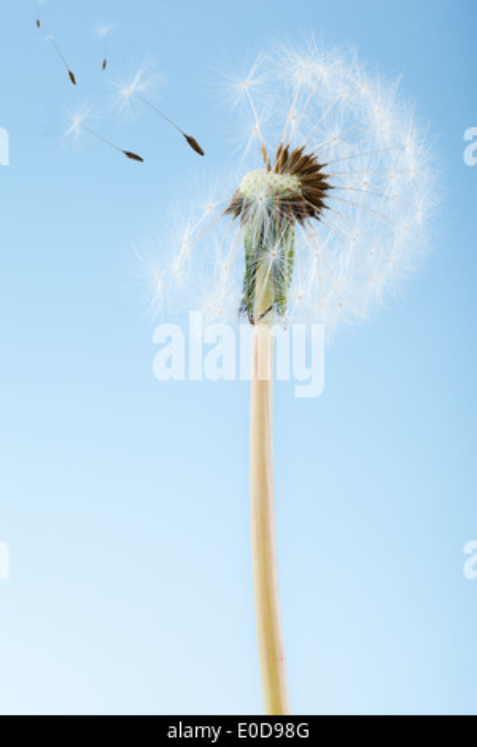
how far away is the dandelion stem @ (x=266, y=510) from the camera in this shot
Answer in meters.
0.22
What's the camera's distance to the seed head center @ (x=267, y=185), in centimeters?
22
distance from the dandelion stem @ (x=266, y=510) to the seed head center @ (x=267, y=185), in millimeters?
53
